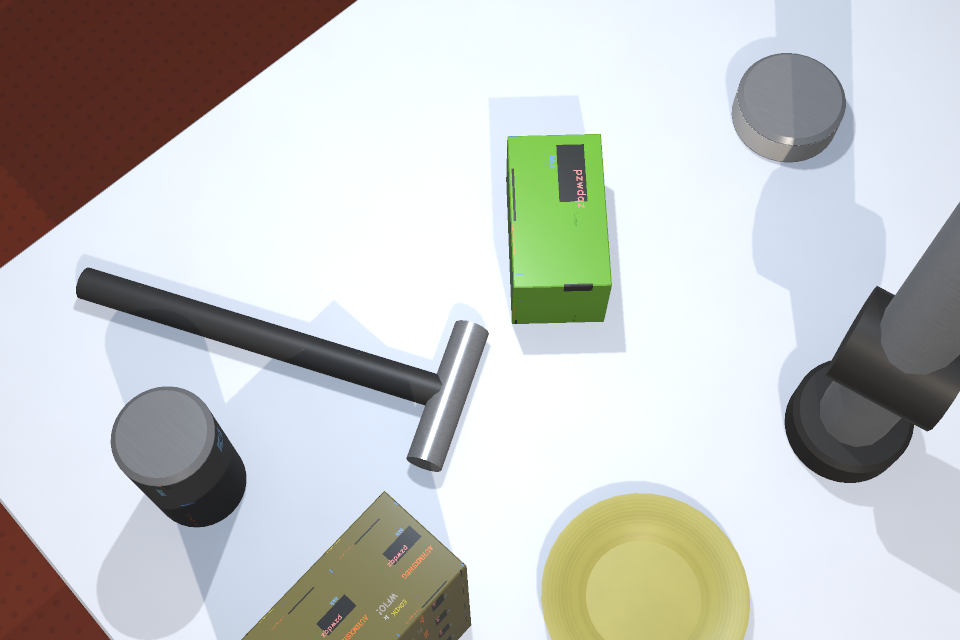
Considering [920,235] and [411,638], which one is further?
[920,235]

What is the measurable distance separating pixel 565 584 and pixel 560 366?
0.541ft

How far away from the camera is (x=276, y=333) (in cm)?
92.4

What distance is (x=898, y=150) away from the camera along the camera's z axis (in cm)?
100.9

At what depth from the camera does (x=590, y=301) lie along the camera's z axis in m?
0.916

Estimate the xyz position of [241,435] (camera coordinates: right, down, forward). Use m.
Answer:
(-0.175, 0.085, 0.921)

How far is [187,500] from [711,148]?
0.493m

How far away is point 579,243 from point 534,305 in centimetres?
5.7

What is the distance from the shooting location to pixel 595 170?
92.5cm

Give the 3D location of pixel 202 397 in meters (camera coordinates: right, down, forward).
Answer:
(-0.206, 0.058, 0.933)

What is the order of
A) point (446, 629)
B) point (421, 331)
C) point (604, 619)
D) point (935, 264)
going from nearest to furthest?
point (935, 264), point (446, 629), point (604, 619), point (421, 331)

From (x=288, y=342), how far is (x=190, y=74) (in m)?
1.328

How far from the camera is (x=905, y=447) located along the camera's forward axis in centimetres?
88.1

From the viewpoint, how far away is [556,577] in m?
0.867

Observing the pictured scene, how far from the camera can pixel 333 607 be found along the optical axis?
0.669 metres

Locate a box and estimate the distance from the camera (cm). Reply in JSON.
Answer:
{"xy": [557, 229], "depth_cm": 90.7}

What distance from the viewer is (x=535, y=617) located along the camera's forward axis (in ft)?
2.854

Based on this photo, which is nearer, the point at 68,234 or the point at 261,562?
the point at 261,562
